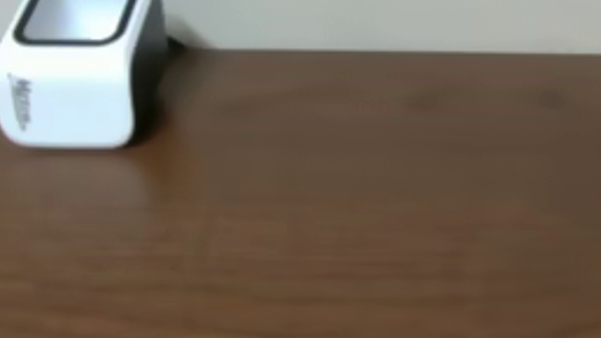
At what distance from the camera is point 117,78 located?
465 millimetres

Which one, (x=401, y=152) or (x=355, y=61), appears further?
(x=355, y=61)

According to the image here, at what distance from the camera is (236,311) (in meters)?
0.360

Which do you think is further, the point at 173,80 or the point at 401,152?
the point at 173,80

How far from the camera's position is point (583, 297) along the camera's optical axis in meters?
0.350

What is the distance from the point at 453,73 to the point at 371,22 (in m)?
0.080

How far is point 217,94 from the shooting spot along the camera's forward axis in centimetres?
56.1

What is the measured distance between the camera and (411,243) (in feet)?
1.296

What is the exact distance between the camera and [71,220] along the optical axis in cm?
43.4

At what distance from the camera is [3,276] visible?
39.4 cm

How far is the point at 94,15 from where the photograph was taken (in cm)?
49.1

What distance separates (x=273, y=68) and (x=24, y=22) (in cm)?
18.7

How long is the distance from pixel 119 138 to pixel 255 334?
7.66 inches

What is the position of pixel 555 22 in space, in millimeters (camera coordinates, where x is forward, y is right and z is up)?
(584, 204, 117)

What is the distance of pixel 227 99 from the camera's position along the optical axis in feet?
1.825

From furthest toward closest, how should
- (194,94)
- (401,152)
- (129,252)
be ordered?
(194,94) → (401,152) → (129,252)

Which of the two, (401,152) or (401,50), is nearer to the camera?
(401,152)

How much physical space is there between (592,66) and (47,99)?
396 mm

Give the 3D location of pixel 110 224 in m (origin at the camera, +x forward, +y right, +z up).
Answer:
(0.427, -0.102, -0.030)

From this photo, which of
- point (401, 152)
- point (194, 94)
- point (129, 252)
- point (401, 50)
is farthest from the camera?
point (401, 50)

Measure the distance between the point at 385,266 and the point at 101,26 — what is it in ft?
0.793

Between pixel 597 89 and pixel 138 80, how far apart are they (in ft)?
1.061

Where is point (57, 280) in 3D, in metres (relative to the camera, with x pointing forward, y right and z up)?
(0.388, -0.119, -0.055)
